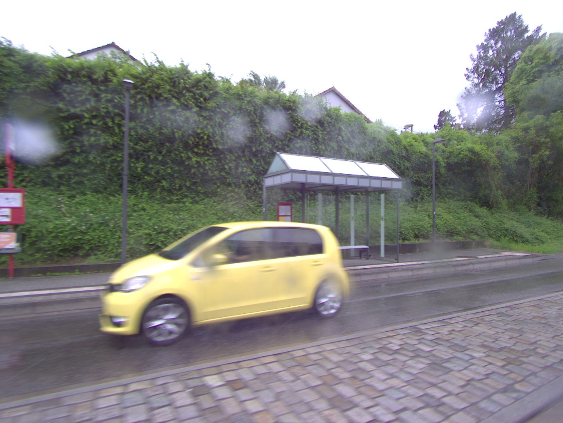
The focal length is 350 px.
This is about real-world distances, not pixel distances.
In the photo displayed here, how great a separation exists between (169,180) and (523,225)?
58.3 ft

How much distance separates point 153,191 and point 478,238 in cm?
1463

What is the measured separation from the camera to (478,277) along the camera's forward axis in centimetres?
856

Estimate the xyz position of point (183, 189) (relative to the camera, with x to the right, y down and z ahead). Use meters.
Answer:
(-3.19, -0.67, 11.34)

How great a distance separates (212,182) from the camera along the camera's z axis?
1191 cm

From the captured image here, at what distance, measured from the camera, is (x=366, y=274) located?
5.65 metres

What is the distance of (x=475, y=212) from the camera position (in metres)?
17.6

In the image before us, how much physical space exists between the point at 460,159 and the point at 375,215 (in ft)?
24.2

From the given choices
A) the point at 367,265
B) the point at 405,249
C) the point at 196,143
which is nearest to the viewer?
the point at 367,265

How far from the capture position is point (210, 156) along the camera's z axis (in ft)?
38.7

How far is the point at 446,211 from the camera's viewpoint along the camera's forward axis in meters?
16.5

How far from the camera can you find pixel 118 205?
402 inches

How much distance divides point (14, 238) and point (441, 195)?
17.9 metres

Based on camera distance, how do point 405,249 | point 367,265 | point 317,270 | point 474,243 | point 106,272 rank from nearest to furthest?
point 317,270, point 367,265, point 106,272, point 405,249, point 474,243

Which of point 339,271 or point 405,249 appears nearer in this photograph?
point 339,271

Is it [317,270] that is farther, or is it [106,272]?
[106,272]

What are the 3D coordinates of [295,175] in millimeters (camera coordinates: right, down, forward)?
(380, -932, 9210)

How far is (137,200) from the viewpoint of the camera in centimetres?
1073

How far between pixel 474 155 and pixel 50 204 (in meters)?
18.4

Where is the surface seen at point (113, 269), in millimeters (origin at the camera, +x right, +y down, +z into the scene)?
(-4207, 1389, 8716)

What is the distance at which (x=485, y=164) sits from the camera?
1795cm

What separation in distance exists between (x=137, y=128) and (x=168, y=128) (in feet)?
2.95

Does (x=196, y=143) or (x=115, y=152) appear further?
(x=196, y=143)
